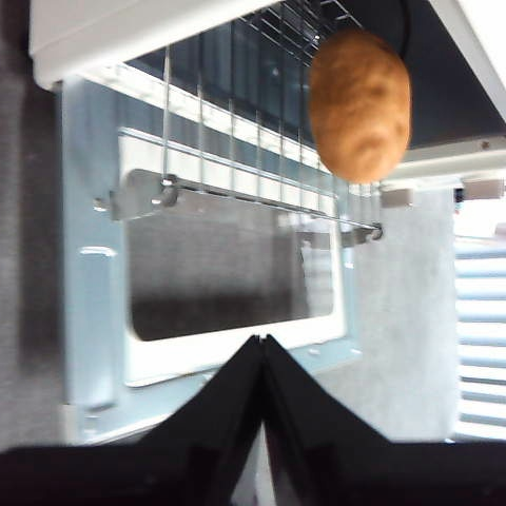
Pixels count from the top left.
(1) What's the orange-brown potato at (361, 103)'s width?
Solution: Something like 6.0 centimeters.
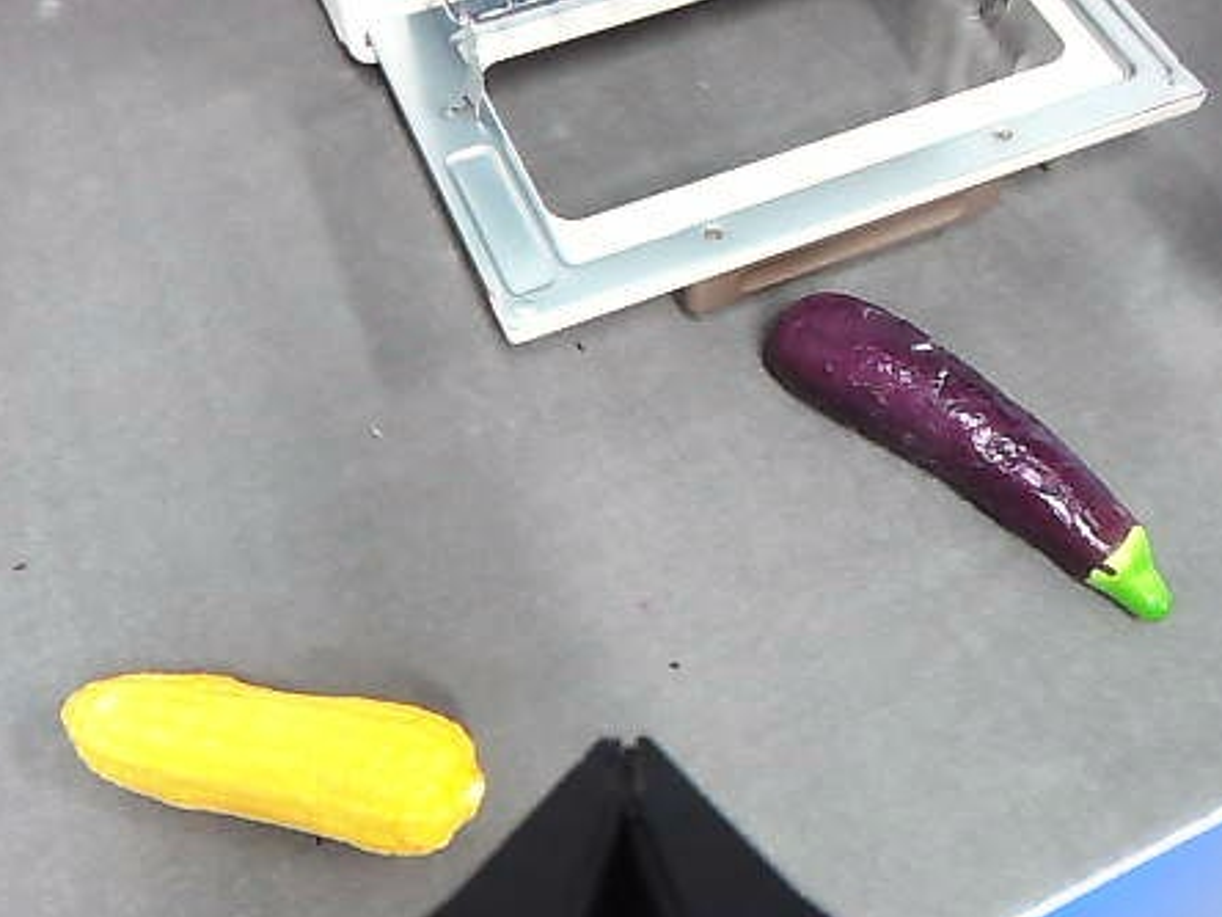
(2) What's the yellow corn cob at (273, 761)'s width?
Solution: Something like 4.1 centimeters.
